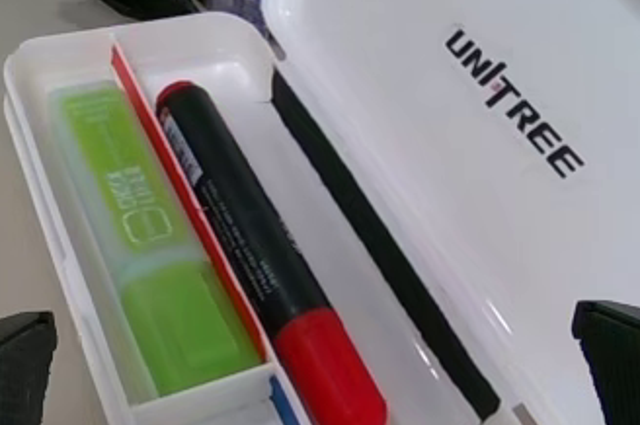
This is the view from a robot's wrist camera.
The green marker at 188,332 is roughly 0.9 inches across.
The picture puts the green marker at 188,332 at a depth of 7.2 inches.
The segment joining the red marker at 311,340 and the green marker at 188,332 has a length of 1.2 inches.
